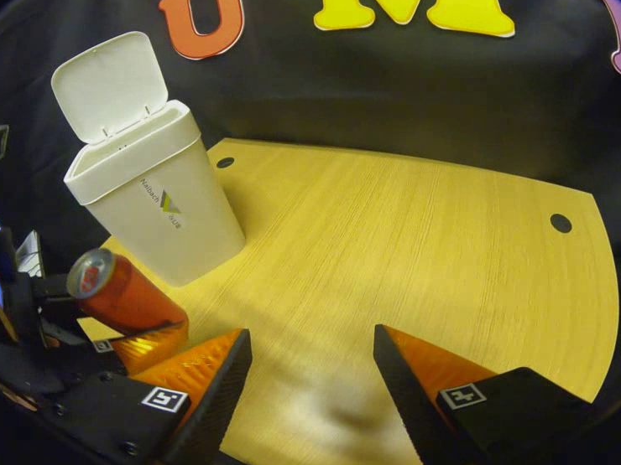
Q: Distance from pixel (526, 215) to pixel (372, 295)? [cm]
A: Estimated: 36 cm.
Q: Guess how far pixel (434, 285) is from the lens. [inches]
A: That's 14 in.
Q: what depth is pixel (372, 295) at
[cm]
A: Somewhere near 38 cm.
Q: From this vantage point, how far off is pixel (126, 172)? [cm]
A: Close to 27 cm.
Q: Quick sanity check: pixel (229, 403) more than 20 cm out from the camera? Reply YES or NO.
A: NO.
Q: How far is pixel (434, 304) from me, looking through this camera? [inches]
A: 13 in, roughly.
